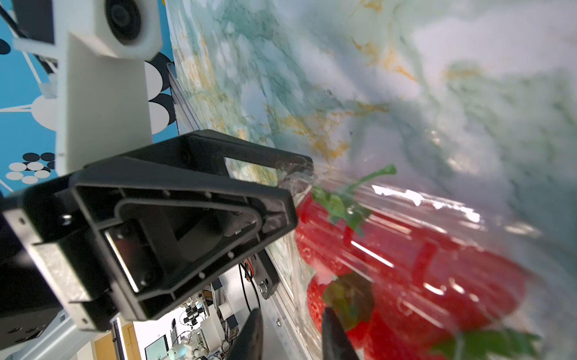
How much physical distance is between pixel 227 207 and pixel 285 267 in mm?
170

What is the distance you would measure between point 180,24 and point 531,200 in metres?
0.36

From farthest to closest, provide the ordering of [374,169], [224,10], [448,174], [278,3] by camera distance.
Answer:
[224,10], [278,3], [374,169], [448,174]

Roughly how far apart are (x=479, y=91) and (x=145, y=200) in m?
0.11

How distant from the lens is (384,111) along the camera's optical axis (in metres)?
0.10

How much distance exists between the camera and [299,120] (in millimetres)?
142

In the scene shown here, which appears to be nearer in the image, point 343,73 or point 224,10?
point 343,73

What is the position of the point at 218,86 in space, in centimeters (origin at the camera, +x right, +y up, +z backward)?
(-7.1, 8.9, -24.3)

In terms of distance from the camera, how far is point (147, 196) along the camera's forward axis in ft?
0.29

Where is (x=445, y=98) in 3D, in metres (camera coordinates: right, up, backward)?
(0.050, 0.024, -0.078)

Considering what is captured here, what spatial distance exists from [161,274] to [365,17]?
0.13m

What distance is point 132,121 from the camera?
132mm

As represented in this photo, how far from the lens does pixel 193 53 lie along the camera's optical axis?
0.940 ft

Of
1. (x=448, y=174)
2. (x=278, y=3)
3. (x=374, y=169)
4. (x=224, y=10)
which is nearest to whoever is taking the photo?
(x=448, y=174)

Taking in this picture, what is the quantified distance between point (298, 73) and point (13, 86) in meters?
0.47

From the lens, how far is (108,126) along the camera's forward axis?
0.392 feet

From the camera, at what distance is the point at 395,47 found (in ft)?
0.28

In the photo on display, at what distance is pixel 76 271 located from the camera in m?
0.09

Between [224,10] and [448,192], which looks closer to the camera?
[448,192]

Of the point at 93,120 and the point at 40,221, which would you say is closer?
the point at 40,221

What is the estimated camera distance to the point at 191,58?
0.30 meters

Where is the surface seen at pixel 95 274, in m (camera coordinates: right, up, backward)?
(-0.081, -0.037, -0.098)

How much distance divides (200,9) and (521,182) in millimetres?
264
